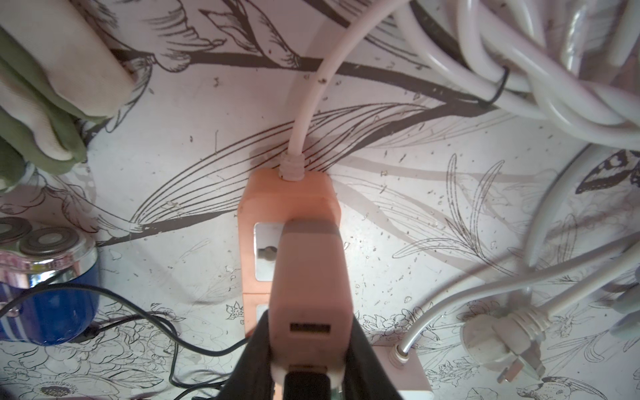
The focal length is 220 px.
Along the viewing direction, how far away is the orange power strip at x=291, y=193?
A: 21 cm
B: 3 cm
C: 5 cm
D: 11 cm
D

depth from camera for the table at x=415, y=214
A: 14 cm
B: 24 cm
A

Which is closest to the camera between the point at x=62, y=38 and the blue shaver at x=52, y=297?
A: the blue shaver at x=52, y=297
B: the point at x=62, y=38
B

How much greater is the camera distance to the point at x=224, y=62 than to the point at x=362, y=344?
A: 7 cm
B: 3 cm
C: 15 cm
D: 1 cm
B

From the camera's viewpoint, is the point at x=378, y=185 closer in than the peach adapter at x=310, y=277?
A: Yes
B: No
B

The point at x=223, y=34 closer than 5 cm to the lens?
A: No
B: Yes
A

